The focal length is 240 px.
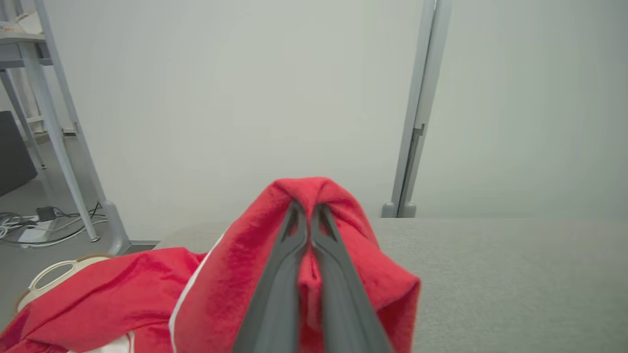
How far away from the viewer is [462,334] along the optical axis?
0.842ft

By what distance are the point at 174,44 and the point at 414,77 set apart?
644mm

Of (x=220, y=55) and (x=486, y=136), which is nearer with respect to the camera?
(x=220, y=55)

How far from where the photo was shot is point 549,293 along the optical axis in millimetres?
302

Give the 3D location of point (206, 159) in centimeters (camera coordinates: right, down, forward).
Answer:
(-33.5, -8.6, 75.2)

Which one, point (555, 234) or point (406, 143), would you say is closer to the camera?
point (555, 234)

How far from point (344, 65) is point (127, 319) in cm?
67.1

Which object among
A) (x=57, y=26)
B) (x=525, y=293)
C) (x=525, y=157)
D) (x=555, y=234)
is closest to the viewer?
(x=525, y=293)

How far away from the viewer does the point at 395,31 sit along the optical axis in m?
0.610

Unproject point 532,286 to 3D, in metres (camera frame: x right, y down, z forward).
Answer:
(0.296, 0.135, 0.315)

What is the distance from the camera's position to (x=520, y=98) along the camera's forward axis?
0.675 m

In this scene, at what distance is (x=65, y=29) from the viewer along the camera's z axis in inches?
23.03

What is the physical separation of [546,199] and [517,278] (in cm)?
72.5

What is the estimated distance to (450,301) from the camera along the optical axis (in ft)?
0.969

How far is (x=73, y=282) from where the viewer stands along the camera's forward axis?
11.00 inches

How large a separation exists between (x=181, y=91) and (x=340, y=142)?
0.474 meters

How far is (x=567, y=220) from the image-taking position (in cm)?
49.4

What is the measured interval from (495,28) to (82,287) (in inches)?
38.26

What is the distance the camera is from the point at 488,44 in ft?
2.027

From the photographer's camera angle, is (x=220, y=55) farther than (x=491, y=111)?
No

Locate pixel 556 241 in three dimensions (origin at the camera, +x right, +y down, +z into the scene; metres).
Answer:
(0.434, 0.099, 0.415)

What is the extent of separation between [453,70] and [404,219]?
0.460 meters

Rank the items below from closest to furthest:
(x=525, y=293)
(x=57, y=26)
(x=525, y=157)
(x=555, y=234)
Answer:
(x=525, y=293)
(x=555, y=234)
(x=57, y=26)
(x=525, y=157)
